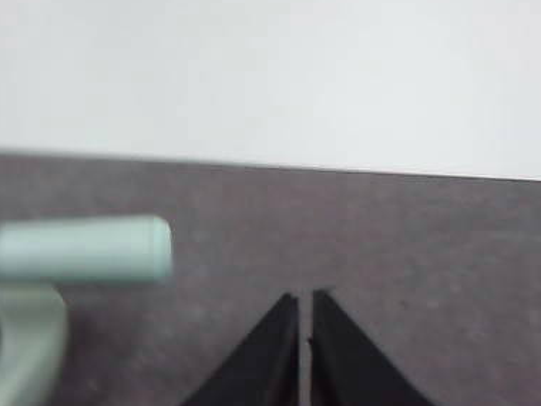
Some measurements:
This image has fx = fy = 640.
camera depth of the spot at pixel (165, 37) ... 71.0 centimetres
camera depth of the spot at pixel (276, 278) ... 51.1 centimetres
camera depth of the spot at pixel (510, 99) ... 69.9 centimetres
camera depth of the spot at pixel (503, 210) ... 65.7 centimetres
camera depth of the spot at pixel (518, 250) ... 57.0 centimetres
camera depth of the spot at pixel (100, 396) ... 38.2 centimetres
